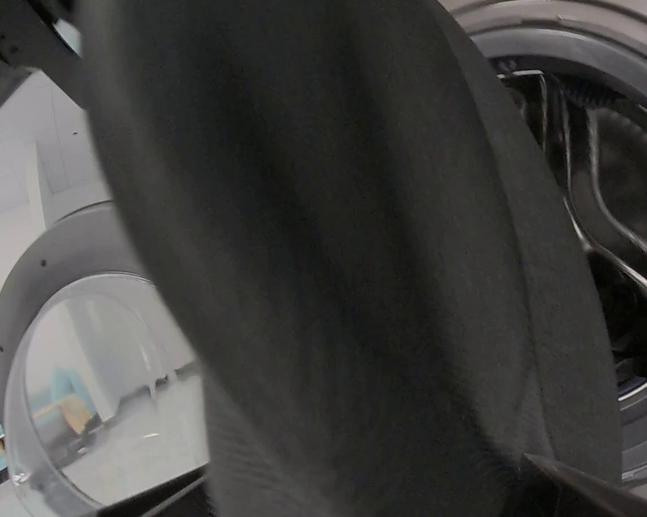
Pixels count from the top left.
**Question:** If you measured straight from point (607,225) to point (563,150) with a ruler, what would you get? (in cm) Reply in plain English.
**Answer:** ~11.4 cm

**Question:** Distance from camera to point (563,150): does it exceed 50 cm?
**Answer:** nope

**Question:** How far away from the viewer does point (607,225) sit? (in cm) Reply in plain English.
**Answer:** Looks like 27.0 cm.

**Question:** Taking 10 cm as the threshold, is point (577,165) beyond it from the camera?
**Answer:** yep

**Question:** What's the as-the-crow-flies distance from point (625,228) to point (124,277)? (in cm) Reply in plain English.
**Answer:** I get 57.7 cm.

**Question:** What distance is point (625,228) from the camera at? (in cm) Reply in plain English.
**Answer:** Around 25.4 cm.

